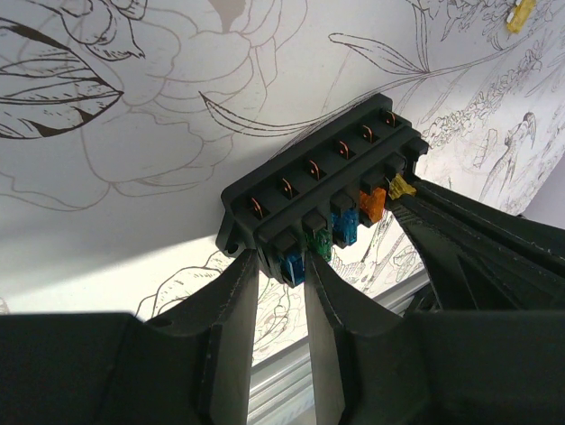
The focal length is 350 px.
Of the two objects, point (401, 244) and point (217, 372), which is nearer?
point (217, 372)

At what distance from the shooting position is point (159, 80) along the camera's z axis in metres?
0.10

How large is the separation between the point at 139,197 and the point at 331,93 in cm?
8.8

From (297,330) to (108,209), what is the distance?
0.633ft

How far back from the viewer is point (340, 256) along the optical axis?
24.6cm

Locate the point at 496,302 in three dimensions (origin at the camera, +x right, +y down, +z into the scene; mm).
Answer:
(82, 35, 134)

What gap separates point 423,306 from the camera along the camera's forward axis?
18.09 inches

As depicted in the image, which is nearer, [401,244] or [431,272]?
[431,272]

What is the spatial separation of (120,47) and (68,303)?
0.294 ft

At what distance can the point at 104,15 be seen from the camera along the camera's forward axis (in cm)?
8.6

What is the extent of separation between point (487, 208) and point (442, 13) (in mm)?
100

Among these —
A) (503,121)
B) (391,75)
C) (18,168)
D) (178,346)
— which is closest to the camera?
(178,346)

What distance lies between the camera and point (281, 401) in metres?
0.33

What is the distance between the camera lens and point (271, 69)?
0.409 feet

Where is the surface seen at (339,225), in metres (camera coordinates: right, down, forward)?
(0.025, 0.006, 0.158)

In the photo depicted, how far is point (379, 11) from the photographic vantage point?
142mm

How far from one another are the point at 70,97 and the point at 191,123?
0.117ft

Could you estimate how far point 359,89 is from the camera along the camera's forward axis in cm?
16.1

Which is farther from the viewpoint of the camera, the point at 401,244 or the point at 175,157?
the point at 401,244

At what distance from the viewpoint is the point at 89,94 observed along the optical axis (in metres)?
0.09

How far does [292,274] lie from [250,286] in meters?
0.03

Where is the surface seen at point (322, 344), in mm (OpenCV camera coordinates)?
(9, 30, 81)

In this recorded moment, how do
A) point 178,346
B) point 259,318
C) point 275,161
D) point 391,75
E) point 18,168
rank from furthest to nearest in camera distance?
point 259,318 > point 391,75 > point 275,161 > point 18,168 > point 178,346
